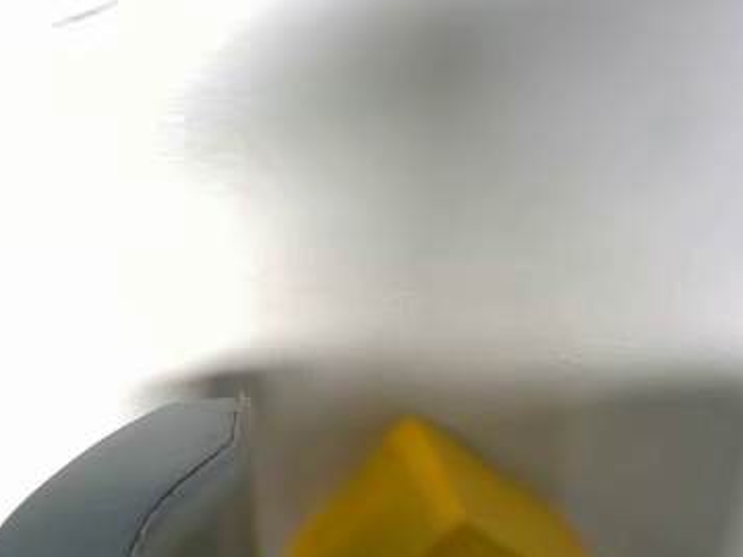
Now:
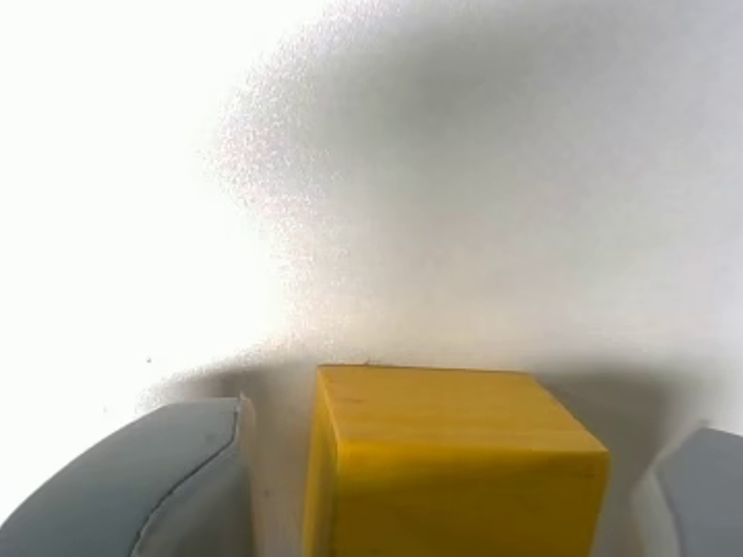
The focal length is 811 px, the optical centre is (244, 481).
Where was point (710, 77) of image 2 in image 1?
out of view
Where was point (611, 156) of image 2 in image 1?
out of view
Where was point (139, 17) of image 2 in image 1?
out of view
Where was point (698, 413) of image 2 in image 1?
out of view
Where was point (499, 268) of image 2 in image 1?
out of view
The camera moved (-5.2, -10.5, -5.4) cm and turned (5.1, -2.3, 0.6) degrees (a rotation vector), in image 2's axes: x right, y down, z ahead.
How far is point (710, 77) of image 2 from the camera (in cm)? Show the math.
Same point in image 1: out of view, so can't triangulate
Depth ≈ 12.7 cm
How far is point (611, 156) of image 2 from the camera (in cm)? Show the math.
Same point in image 1: out of view, so can't triangulate
Depth ≈ 13.2 cm
